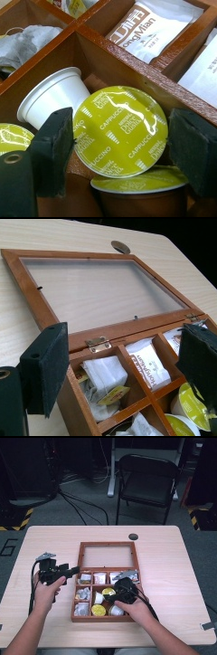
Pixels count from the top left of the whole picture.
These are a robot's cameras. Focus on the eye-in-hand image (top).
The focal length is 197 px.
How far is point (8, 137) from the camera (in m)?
0.121
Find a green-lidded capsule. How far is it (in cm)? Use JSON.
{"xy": [121, 122], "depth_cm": 11.0}
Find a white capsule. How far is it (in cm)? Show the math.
Position in the image: (52, 97)
Opposite edges: (16, 114), (84, 85)
Size in the image = √((84 - 16)² + (114 - 85)²) = 74 px
Physical size ≈ 4.5 cm
Depth = focal length · physical size / size in the image = 197 · 4.5 / 74 = 12.0 cm
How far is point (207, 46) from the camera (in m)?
0.113
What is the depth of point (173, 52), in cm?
10.8
